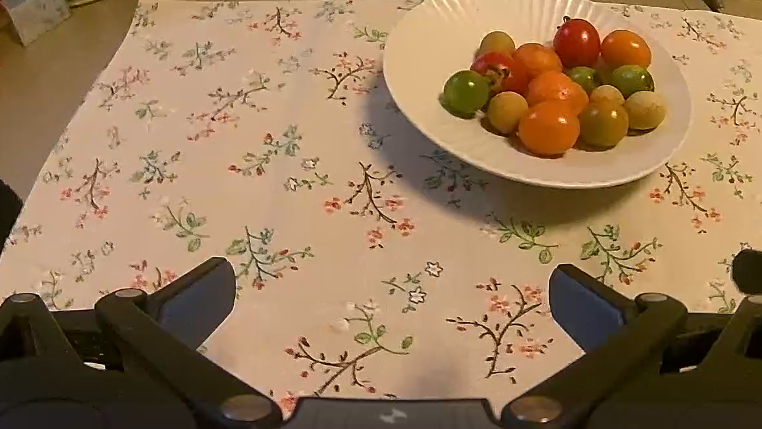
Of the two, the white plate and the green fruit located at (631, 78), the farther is the white plate.
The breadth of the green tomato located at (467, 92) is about three centimetres.
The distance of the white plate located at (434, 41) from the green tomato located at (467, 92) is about seven centimetres.
